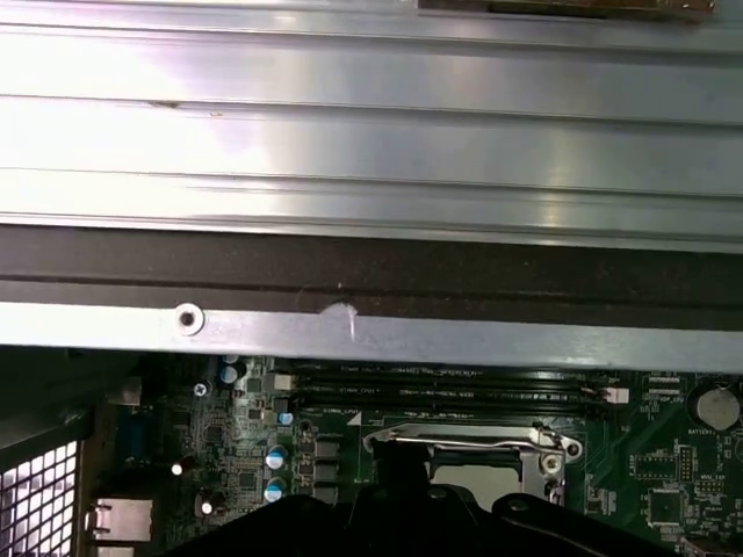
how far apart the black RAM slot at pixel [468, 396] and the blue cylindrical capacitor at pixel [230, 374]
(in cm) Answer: 11.0
